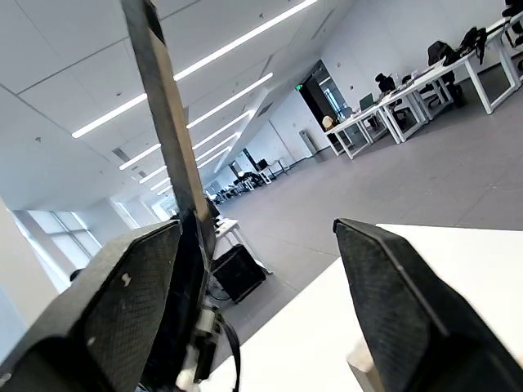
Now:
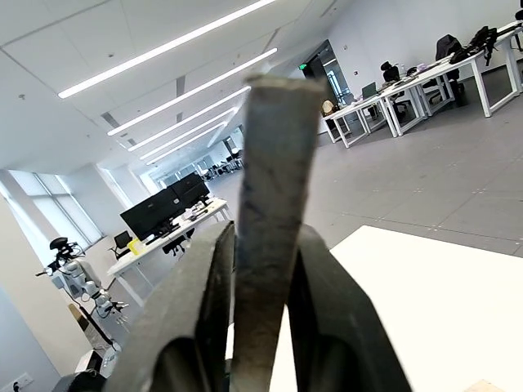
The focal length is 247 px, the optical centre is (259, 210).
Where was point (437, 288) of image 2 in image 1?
[464, 273]
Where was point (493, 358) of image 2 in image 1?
out of view
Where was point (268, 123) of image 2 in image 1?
moved
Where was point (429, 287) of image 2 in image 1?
[456, 273]
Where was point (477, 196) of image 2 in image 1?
[492, 191]
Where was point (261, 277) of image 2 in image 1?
moved
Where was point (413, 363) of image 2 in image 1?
hidden
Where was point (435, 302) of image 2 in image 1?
[464, 287]
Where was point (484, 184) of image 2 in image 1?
[497, 179]
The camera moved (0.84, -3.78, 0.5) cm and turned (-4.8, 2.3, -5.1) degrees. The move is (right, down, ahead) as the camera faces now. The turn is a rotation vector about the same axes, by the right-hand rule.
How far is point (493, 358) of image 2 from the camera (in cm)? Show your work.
Match in image 1: out of view, so can't triangulate
Depth ≈ 31.9 cm
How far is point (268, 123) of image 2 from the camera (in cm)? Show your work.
Match in image 1: it moved, so can't triangulate
Depth ≈ 5.8 cm
